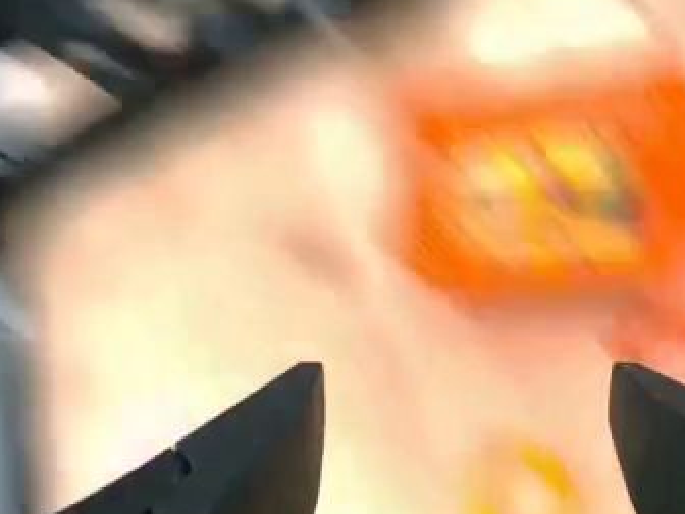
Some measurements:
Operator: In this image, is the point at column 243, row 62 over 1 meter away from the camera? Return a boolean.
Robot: False
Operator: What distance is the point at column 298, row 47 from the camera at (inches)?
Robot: 20.8 inches or so.
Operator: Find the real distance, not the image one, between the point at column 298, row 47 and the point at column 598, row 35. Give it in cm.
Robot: Roughly 22.9 centimeters in a straight line.
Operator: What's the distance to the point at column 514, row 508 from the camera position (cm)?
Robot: The camera is 30.0 centimeters from the point at column 514, row 508.
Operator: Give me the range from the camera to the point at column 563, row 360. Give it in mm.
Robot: That's 323 millimeters.
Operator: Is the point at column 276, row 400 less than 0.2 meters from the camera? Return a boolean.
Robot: True
